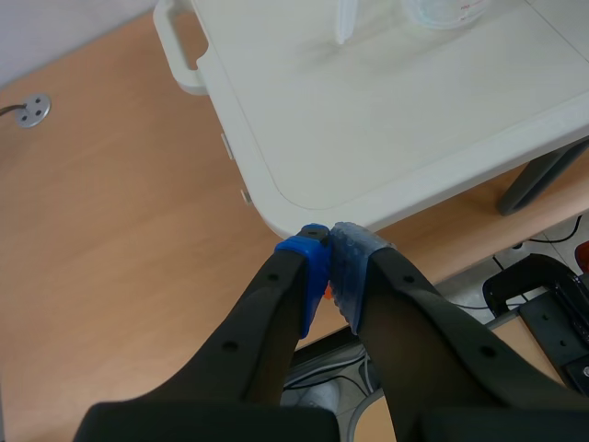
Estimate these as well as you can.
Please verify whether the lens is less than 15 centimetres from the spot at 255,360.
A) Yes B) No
A) Yes

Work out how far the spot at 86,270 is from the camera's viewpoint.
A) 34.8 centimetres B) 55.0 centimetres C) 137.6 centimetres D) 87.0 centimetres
B) 55.0 centimetres

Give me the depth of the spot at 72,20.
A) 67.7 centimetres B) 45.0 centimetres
A) 67.7 centimetres

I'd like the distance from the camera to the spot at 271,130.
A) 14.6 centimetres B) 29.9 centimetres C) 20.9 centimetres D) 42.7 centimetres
B) 29.9 centimetres

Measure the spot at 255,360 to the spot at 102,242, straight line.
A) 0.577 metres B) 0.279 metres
A) 0.577 metres

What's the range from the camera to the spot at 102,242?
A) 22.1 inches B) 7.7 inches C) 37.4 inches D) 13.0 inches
A) 22.1 inches

